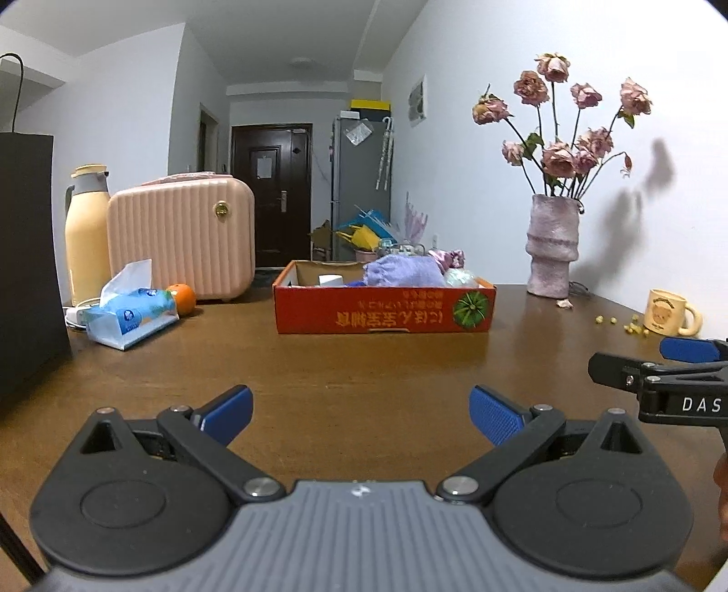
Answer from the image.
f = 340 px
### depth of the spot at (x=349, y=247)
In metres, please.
3.137 m.

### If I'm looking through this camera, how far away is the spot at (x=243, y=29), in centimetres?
230.2 cm.

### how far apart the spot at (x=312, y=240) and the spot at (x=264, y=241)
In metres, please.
0.718 m.

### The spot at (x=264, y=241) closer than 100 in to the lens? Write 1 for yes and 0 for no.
0

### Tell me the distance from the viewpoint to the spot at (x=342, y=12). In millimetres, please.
2153 mm.

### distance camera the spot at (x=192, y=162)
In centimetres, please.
289.3 cm.

